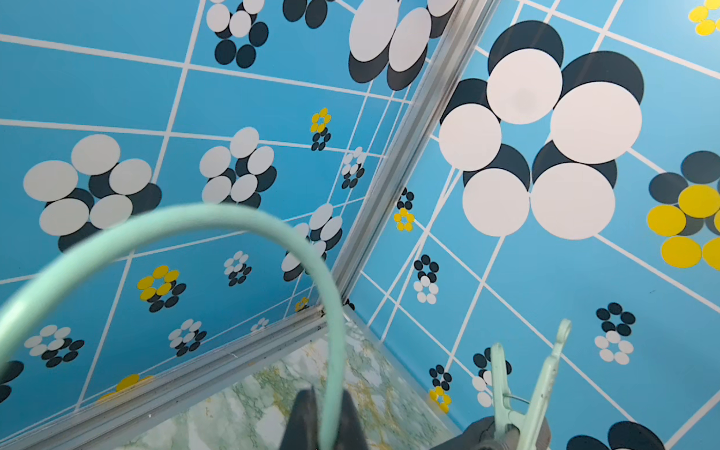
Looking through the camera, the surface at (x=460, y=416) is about 66 centimetres away.
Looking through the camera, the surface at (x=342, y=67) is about 44 centimetres away.
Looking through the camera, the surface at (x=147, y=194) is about 34 centimetres away.
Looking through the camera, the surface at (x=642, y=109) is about 47 centimetres away.
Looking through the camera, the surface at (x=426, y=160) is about 63 centimetres away.
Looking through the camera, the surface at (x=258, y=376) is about 54 centimetres away.
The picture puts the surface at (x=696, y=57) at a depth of 44 centimetres.
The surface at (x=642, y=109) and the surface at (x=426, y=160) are 27 centimetres apart.
